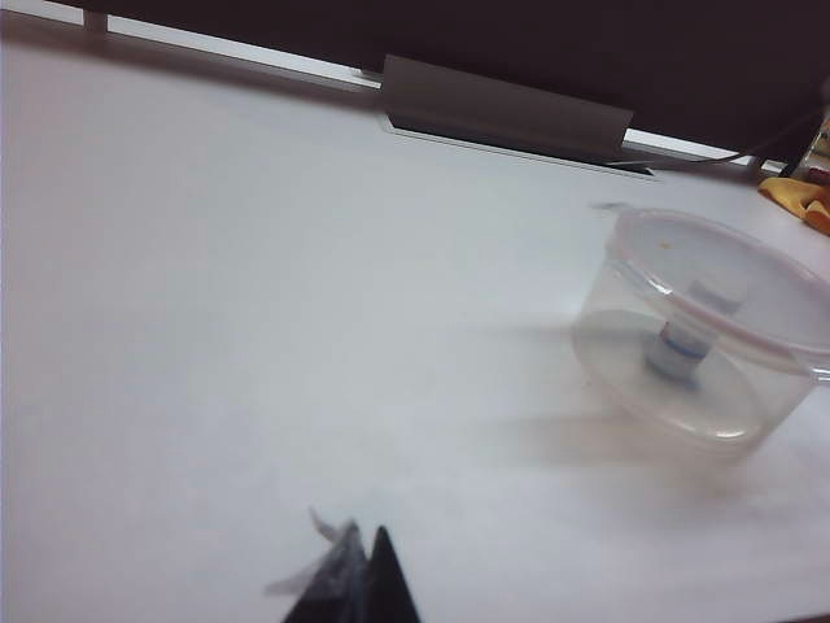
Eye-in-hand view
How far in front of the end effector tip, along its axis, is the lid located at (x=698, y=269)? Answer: 12.1 inches
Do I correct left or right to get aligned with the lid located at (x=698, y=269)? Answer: Right
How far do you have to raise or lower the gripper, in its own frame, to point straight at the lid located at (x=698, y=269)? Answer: Down by 3.6 inches
